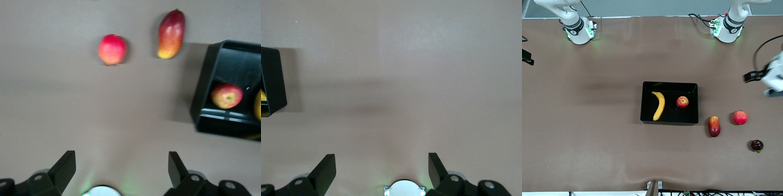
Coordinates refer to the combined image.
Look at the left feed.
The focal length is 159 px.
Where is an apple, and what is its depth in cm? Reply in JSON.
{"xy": [227, 96], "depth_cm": 42.9}
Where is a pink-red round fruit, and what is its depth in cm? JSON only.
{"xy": [112, 49], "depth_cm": 40.5}
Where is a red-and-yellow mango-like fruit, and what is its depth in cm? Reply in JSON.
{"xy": [171, 34], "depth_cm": 39.2}
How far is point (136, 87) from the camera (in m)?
0.509
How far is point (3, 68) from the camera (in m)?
0.526
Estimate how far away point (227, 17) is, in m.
0.421
